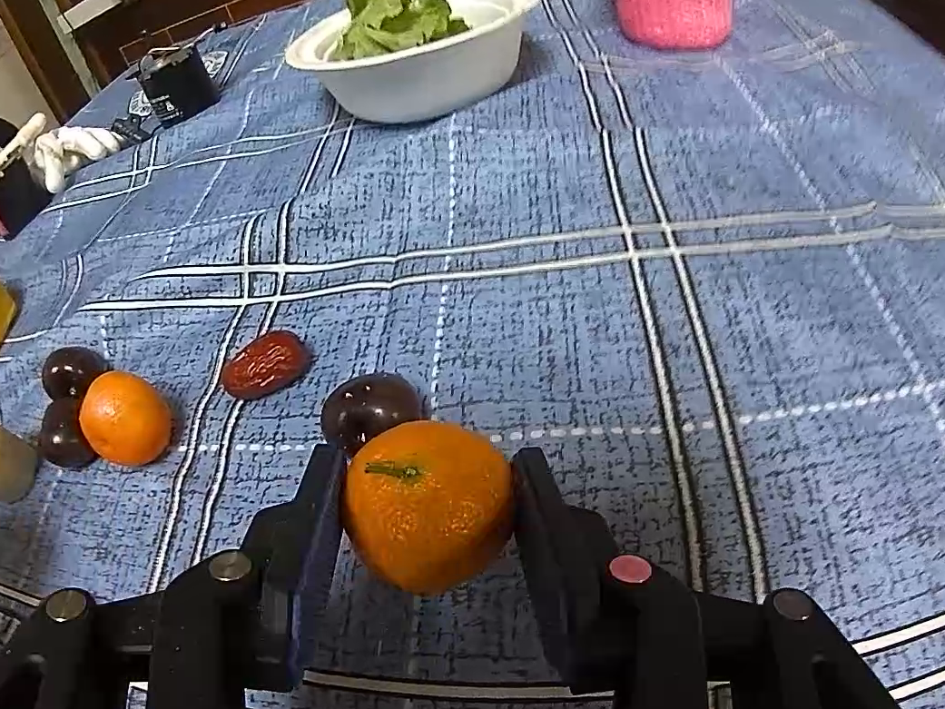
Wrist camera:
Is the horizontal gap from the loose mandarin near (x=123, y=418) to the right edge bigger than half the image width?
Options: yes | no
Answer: yes
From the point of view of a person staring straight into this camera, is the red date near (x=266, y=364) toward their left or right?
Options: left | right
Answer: right
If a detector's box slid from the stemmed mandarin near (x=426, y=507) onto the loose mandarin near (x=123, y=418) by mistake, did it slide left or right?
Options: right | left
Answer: left
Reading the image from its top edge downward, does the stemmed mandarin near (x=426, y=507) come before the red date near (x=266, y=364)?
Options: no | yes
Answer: no
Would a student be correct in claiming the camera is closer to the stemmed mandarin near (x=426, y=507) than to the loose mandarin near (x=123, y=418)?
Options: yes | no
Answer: yes
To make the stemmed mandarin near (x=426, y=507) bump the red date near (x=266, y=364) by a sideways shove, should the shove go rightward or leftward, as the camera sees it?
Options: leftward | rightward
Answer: leftward
